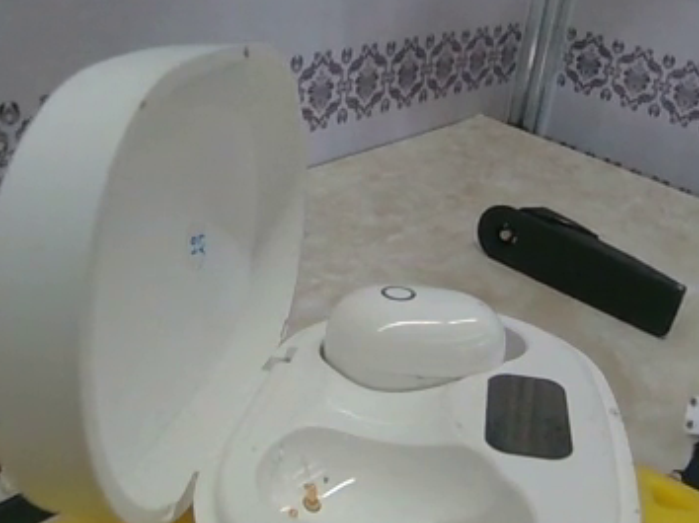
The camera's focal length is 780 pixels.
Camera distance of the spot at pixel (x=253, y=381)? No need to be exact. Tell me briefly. About 9 cm from the camera.
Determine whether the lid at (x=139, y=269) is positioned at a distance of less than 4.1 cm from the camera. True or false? False
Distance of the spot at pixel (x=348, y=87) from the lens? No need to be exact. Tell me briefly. 70 cm from the camera.
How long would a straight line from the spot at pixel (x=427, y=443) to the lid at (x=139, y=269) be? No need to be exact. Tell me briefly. About 3 cm.
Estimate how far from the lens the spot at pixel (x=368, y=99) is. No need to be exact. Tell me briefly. Roughly 72 cm from the viewpoint.
